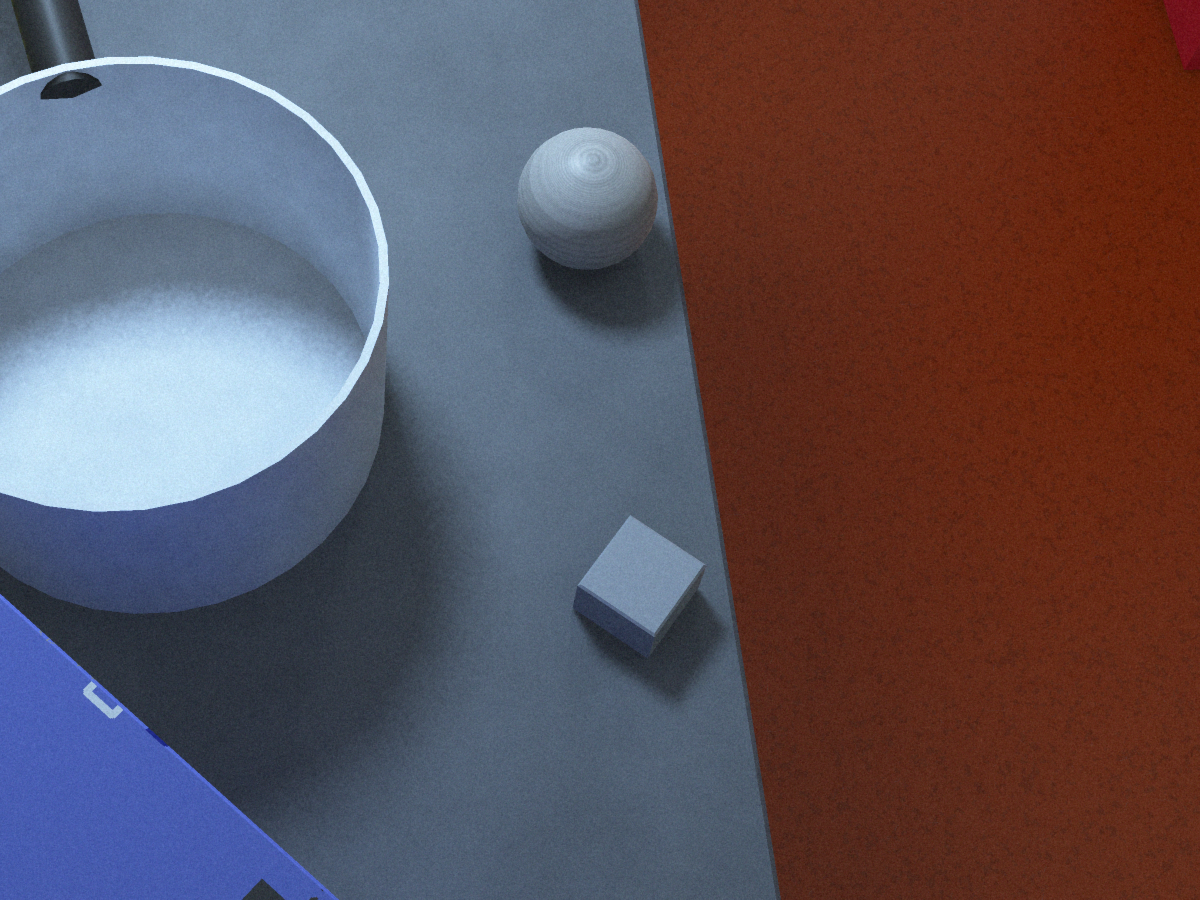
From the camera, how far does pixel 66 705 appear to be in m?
0.381

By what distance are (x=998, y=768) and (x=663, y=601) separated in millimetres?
952

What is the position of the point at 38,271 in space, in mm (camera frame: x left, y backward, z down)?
(210, -738, -67)

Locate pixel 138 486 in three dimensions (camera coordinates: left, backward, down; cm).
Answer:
(16.5, -70.4, 1.3)

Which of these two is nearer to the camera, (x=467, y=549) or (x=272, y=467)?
(x=272, y=467)

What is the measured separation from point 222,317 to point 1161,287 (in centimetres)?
122.6

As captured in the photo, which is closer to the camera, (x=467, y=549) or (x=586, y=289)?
(x=467, y=549)

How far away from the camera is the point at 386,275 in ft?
2.119

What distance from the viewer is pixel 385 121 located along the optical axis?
78.5cm

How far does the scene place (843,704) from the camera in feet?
5.173

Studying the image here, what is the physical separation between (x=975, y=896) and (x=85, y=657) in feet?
3.276

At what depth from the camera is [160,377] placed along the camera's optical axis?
72.3 cm

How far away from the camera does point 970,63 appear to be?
1.863 meters

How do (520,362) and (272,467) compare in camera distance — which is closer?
(272,467)

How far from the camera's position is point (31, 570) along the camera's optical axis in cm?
66.9

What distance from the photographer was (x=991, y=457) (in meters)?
1.684

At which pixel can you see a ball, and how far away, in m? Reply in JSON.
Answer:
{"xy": [587, 198], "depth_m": 0.720}

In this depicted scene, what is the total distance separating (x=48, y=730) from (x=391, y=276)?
396 mm
